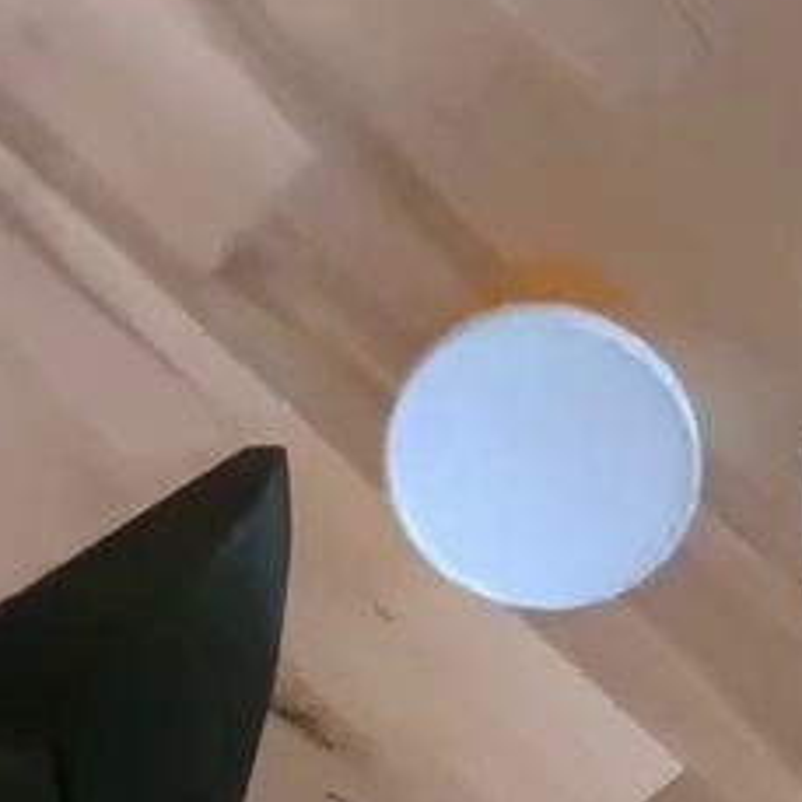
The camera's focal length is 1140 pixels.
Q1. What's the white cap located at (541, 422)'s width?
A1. roughly 1.6 inches

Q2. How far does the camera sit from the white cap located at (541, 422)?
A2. roughly 6.0 inches

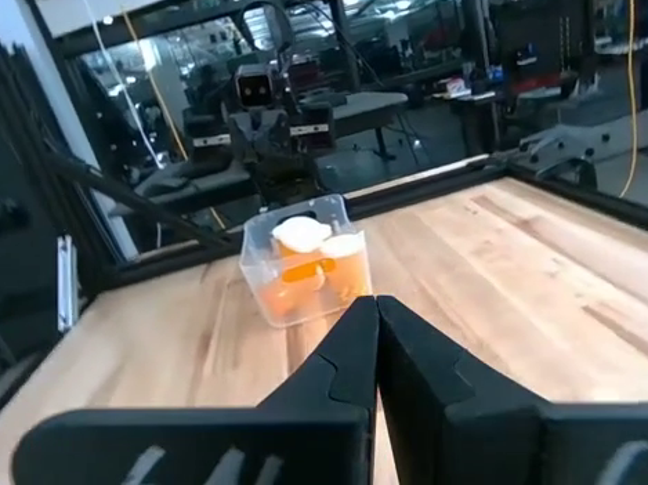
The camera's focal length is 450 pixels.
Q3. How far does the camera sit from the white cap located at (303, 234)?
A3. roughly 18.7 inches

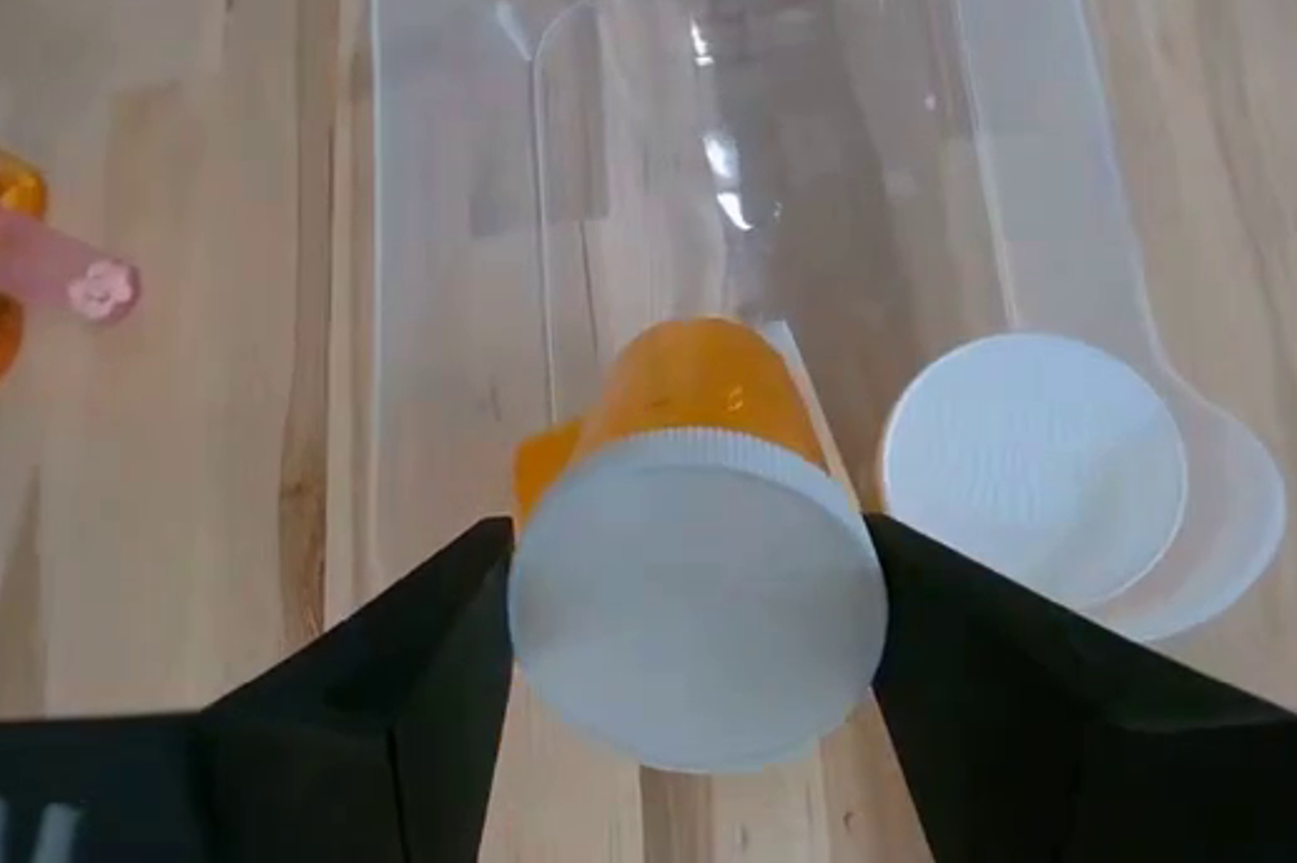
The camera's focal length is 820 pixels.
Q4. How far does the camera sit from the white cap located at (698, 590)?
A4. roughly 3.5 inches

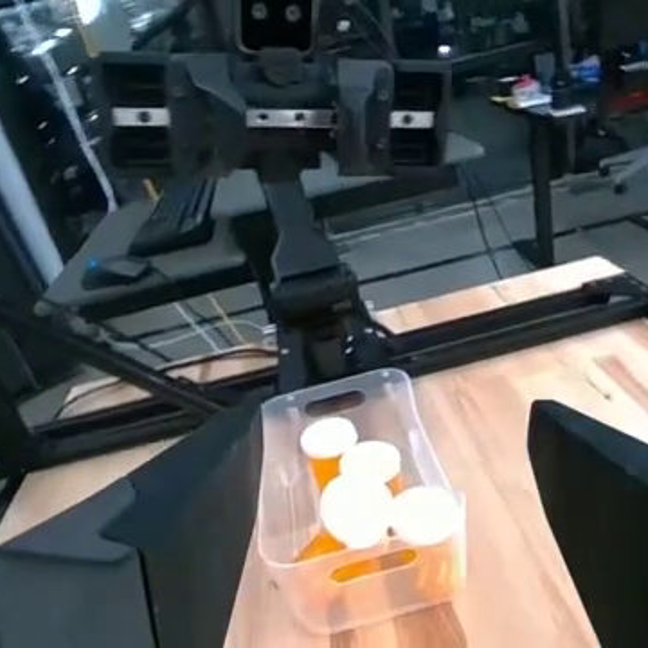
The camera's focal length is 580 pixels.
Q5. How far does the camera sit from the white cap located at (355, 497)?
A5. roughly 14.5 inches

